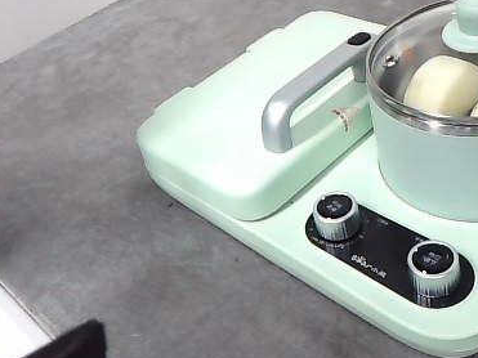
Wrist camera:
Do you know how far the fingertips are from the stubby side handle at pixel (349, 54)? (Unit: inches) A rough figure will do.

15

